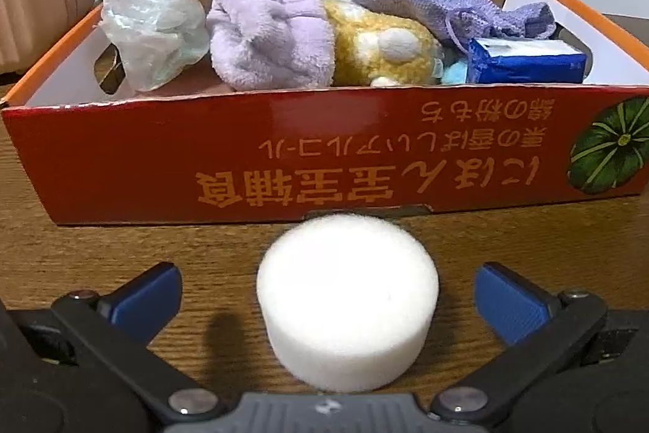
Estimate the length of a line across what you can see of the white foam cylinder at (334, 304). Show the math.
Physical size: about 5.7 cm
Edge pixels: (259, 304), (436, 304)
Apparent size = 436 - 259 = 177 px
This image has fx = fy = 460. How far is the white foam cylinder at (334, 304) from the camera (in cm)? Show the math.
Distance from the camera = focal length * physical size / apparent size = 460 * 5.7 / 177 = 14.8 cm
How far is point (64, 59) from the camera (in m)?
0.220
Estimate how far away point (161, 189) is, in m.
0.195
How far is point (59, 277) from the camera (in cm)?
18.2
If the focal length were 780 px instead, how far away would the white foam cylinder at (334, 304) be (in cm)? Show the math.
Distance from the camera = focal length * physical size / apparent size = 780 * 5.7 / 177 = 25.1 cm
